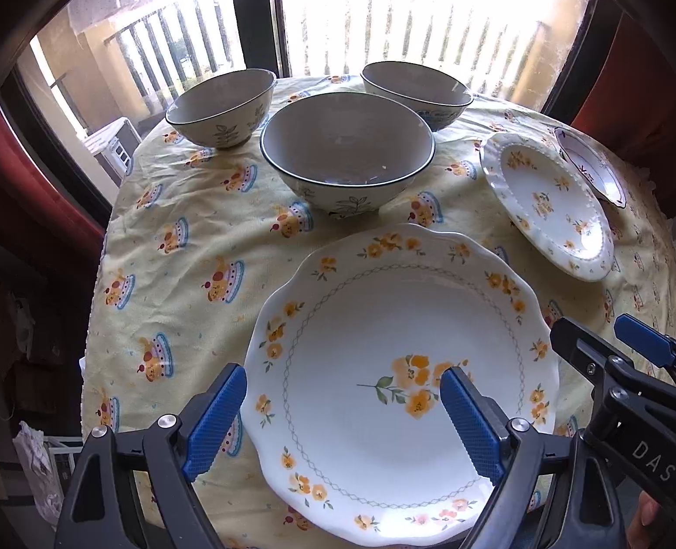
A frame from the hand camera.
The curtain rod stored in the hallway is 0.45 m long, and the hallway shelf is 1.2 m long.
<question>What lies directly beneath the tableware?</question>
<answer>The tableware rests on a pale patterned tablecloth.</answer>
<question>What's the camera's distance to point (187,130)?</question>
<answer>approx. 205 millimetres</answer>
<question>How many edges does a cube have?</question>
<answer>Twelve edges</answer>
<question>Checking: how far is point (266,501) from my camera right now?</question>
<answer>approx. 131 millimetres</answer>
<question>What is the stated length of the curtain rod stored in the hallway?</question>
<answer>The curtain rod is stated to be 0.45 m long.</answer>
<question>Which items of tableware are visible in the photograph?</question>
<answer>The photograph shows three bowls and three plates.</answer>
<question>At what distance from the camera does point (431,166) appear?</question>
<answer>approx. 258 millimetres</answer>
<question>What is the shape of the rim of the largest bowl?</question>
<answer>Round</answer>
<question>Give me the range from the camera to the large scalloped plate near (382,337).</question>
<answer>approx. 180 millimetres</answer>
